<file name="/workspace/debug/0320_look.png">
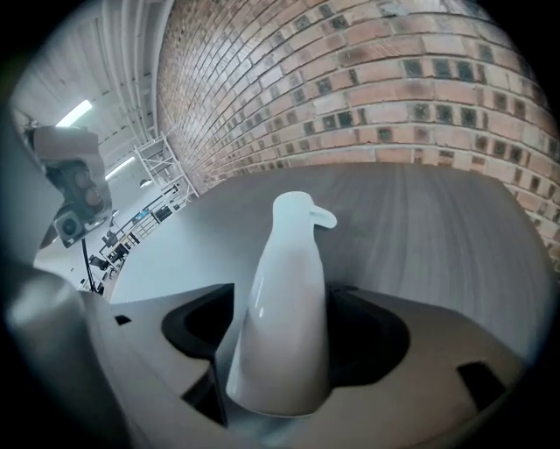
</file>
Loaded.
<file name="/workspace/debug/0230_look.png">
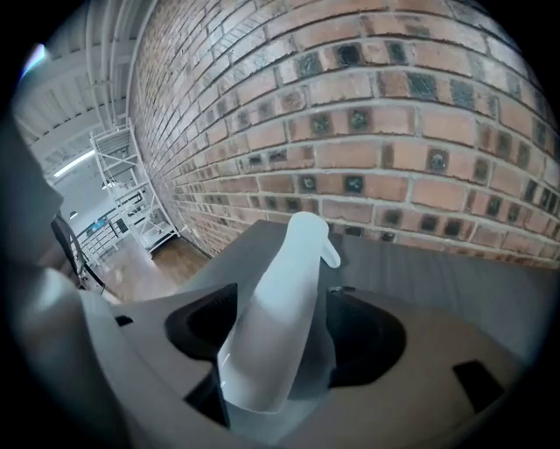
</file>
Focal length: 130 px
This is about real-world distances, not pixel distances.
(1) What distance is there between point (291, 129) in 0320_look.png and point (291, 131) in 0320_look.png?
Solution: 1 cm
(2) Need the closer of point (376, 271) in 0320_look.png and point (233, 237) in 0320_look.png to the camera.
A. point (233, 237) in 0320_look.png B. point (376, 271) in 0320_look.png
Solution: B
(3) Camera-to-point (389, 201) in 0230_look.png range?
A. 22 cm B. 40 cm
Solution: A
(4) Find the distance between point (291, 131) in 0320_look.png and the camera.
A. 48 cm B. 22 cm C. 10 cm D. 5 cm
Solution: A
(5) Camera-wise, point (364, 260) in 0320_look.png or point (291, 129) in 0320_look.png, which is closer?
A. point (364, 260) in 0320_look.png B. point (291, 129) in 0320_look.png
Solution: A
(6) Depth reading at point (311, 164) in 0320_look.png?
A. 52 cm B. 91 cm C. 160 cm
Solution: A
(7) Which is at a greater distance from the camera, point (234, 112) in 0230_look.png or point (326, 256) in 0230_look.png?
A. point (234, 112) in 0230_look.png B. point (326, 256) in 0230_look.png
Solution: A
